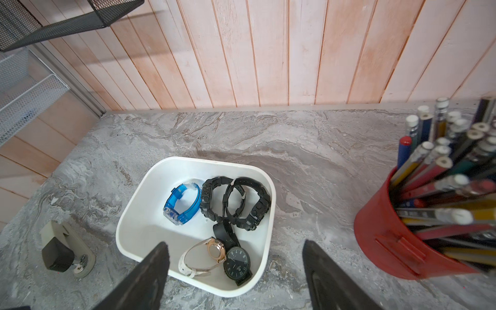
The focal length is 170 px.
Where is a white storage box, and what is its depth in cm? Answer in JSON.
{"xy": [143, 226], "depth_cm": 30.8}
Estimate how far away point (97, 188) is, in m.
0.45
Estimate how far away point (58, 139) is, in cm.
54.9
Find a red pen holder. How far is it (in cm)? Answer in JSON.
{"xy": [390, 244], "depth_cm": 18.0}
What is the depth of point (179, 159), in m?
0.34
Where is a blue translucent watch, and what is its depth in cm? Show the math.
Pixel: (178, 218)
Edge pixels: (169, 219), (197, 185)
Apparent size = sqrt((197 - 169)^2 + (219 - 185)^2) = 44 px
Physical size ≈ 7.9 cm
Depth = focal length * physical size / apparent size = 170 * 7.9 / 44 = 30.5 cm
